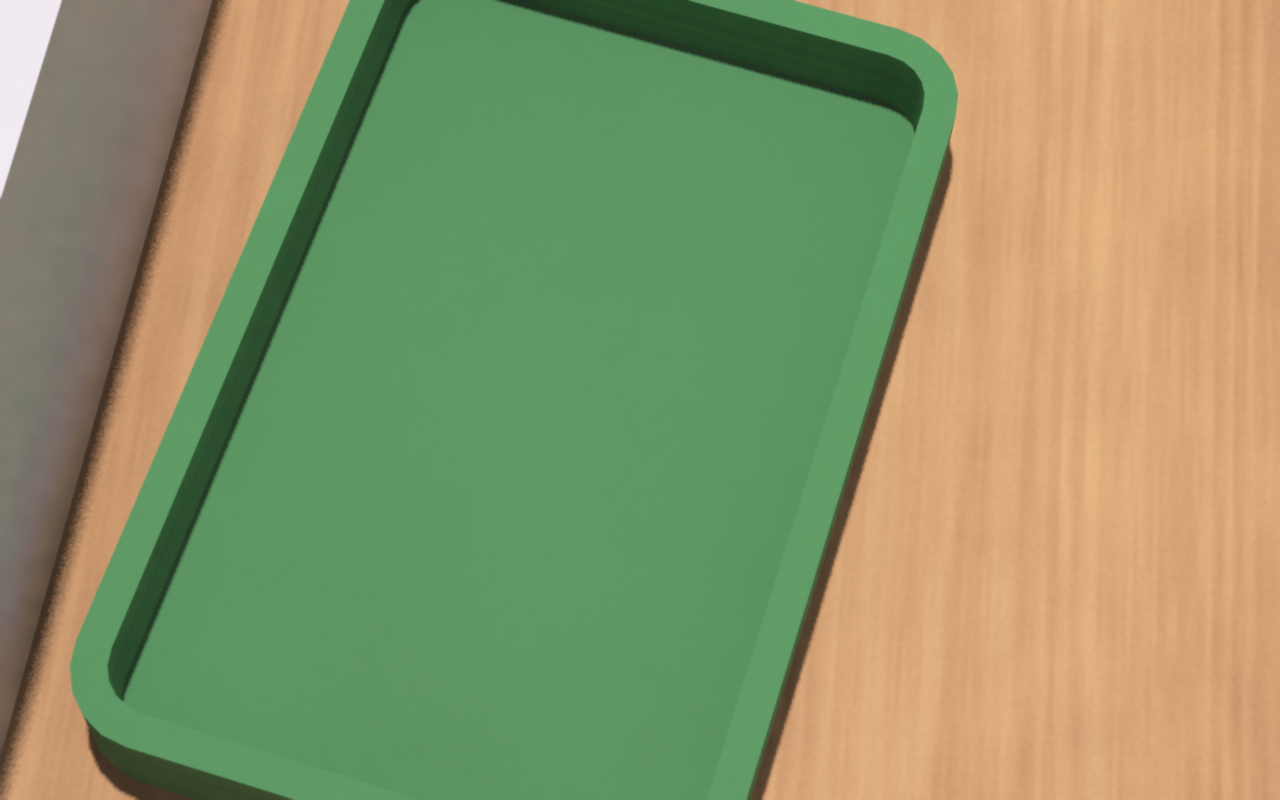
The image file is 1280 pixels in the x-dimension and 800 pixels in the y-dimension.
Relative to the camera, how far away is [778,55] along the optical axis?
0.46 m

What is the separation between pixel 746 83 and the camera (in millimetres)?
460

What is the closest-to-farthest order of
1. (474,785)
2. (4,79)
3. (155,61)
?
(4,79) → (474,785) → (155,61)

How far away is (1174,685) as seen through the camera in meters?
0.42

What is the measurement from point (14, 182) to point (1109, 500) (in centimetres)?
17.5

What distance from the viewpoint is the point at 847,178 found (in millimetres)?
453

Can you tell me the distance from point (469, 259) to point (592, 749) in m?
0.09

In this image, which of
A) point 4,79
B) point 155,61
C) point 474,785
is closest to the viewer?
point 4,79

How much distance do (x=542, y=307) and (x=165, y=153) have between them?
6.8cm

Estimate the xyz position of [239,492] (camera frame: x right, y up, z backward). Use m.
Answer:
(-0.062, -0.014, -0.426)

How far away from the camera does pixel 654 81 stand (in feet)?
1.51

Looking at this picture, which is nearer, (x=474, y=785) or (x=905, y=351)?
(x=474, y=785)

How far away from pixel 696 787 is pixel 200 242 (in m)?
0.12

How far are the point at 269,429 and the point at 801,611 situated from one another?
0.09 meters

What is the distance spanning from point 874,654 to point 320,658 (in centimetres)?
8.4

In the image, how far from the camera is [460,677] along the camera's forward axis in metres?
0.41

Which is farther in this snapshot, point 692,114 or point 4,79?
point 692,114

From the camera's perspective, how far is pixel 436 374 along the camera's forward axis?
436 millimetres

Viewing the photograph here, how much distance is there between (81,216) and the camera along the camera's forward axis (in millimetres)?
408

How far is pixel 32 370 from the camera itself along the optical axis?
0.40m

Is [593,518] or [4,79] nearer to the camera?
[4,79]

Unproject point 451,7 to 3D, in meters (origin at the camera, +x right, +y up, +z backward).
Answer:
(-0.032, 0.066, -0.466)

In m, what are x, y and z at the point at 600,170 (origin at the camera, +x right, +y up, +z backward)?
(-0.006, 0.038, -0.453)
